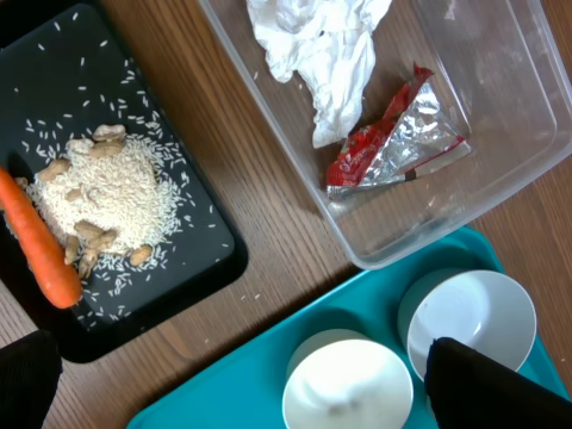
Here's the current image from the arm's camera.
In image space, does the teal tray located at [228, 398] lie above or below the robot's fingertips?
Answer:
Below.
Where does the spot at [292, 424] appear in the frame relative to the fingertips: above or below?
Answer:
Below.
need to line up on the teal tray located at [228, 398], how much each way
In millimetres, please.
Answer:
Left: 16 mm, then down: 263 mm.
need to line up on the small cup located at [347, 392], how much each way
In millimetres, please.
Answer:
Right: 104 mm, then down: 258 mm.
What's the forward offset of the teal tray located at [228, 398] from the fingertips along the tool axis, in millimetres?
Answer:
196 mm.
